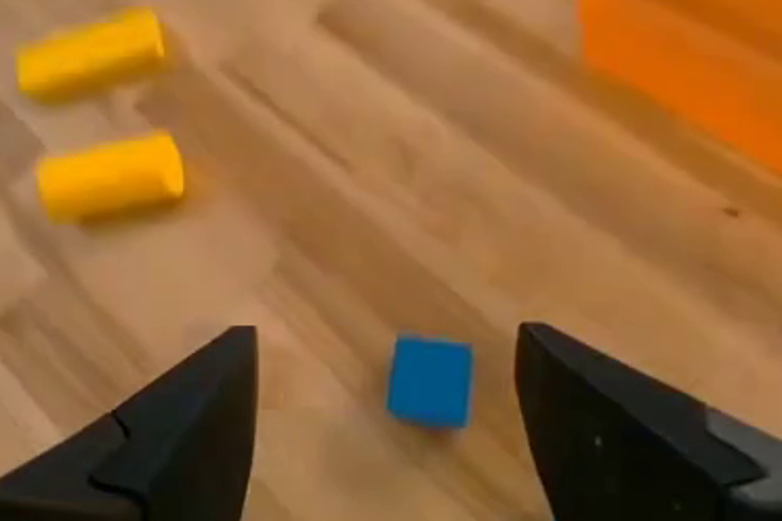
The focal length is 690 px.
[request] As seen in this image, should the gripper go down or up to get clear of the small blue cube near (431, 362)?
[reply] Up
[request] If we want the gripper farther from the yellow bar block near (122, 177), do we nudge it right or left?
[reply] Right
[request] which way should the gripper go, right or left, to give the small blue cube near (431, 362) more room?
[reply] Left
[request] To reach the small blue cube near (431, 362), which vertical direction in the picture must the yellow bar block near (122, 177) travel?
[reply] Down
